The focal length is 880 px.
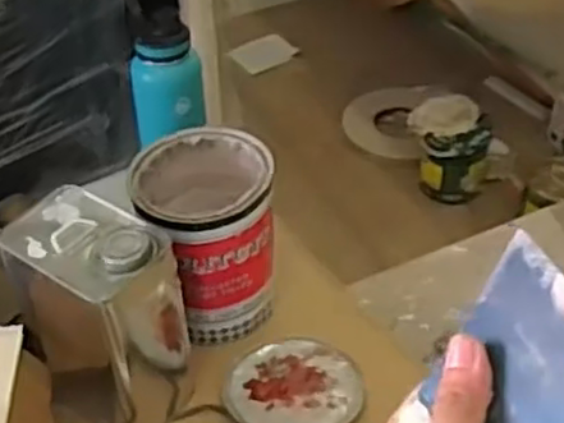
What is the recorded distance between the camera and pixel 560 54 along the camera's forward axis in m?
2.59

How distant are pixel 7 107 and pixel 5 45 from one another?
0.09 meters

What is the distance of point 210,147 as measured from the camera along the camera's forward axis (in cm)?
105.1

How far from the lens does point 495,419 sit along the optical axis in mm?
383

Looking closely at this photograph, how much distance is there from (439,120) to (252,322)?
1351 mm

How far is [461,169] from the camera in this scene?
7.584ft

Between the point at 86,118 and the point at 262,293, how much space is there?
400 mm

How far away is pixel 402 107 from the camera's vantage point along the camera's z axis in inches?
100.53

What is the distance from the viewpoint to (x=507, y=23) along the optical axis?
261.2 centimetres

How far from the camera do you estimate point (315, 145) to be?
2.85m

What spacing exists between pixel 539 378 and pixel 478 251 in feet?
3.37

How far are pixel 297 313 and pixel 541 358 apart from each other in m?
0.83

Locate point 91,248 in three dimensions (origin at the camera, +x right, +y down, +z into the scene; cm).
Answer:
(-18.6, 3.6, 83.9)

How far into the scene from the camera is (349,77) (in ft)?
9.36

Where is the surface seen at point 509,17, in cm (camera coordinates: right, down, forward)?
(64.8, -55.7, 259.2)

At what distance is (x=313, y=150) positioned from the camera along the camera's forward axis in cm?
283.1

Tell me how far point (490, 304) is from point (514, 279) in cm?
1.6

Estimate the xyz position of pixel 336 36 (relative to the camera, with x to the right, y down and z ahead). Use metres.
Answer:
(0.170, -0.556, 2.824)
